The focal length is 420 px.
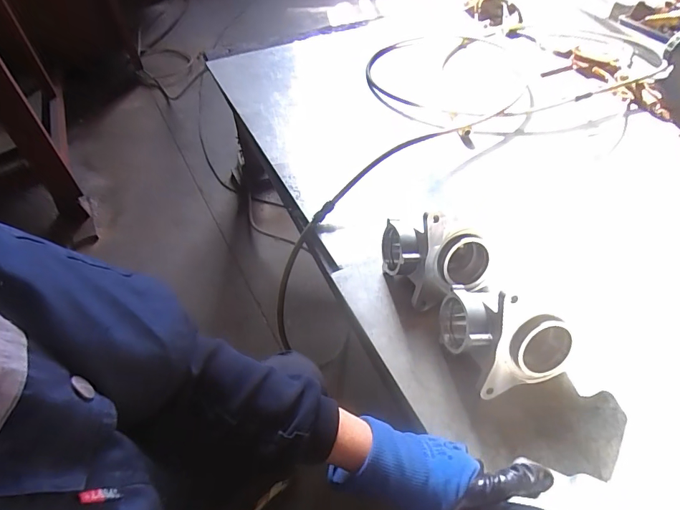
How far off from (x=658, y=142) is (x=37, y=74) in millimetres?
1950

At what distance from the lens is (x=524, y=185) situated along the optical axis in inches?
31.55

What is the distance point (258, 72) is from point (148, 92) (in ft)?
3.94

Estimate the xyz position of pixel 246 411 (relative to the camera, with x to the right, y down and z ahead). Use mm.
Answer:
(-75, 126, 335)

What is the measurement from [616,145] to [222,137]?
1.30 meters

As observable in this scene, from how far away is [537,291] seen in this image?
83.0 cm

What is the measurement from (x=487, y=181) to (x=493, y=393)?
0.45 metres

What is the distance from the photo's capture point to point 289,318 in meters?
1.11

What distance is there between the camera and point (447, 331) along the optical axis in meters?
0.52

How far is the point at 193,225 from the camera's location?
148.3 cm

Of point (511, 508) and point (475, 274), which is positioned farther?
point (475, 274)

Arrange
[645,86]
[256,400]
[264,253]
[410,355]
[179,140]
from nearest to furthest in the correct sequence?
[256,400]
[410,355]
[645,86]
[264,253]
[179,140]

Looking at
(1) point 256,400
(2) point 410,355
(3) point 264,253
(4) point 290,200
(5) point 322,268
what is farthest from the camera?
(3) point 264,253

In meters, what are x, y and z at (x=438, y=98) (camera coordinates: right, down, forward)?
(0.258, -0.411, 1.096)

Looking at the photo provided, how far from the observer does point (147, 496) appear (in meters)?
0.25

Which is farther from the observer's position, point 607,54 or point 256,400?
point 607,54

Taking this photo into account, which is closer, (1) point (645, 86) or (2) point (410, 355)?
(2) point (410, 355)

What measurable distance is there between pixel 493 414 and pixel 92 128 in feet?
6.40

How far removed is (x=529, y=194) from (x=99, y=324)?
2.539 ft

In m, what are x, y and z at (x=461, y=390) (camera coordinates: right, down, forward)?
(0.145, 0.163, 0.500)

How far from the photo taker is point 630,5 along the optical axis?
188.4 cm

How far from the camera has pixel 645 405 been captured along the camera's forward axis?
0.71m

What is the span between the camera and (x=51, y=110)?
1.58m
